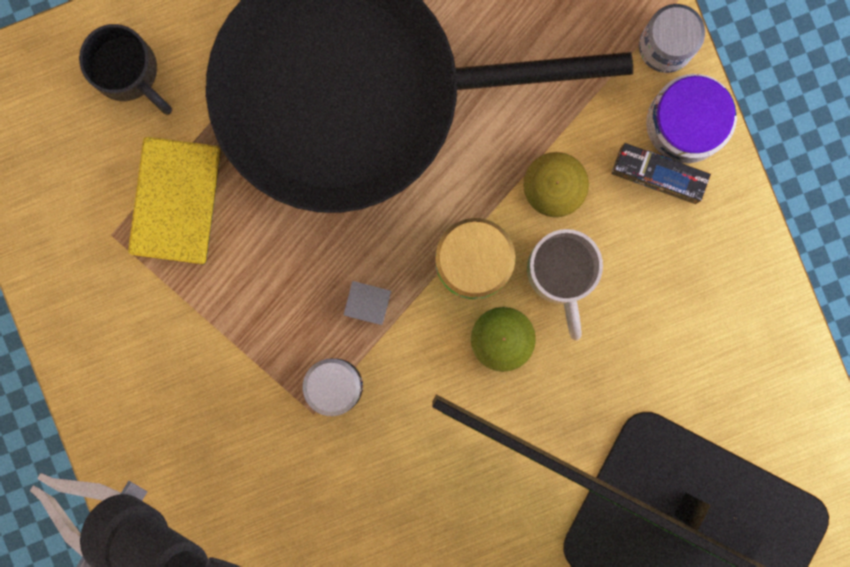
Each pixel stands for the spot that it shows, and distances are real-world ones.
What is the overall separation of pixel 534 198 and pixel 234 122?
0.978 ft

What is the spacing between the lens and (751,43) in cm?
374.4

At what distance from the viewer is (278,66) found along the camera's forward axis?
3032 mm

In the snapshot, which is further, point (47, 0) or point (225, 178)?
point (47, 0)

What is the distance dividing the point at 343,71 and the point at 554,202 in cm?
24.4

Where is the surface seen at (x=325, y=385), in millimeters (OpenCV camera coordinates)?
(-92, 94, 2895)

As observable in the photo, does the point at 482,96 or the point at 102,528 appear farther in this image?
the point at 482,96

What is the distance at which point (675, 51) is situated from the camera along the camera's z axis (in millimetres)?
2902

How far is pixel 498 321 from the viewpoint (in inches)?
117.30

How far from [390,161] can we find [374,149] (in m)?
0.02

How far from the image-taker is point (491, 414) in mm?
3031

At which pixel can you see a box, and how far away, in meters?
(660, 174), 2.965 meters

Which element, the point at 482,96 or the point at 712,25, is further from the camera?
the point at 712,25

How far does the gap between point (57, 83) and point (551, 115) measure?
478 millimetres

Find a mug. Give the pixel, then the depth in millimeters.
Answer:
(120, 65), 3035 millimeters

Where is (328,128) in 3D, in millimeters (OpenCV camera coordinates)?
(-93, -150, 3031)

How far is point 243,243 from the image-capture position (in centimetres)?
303.2

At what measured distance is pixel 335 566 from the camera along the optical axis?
9.933 feet

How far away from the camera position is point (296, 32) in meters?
3.03
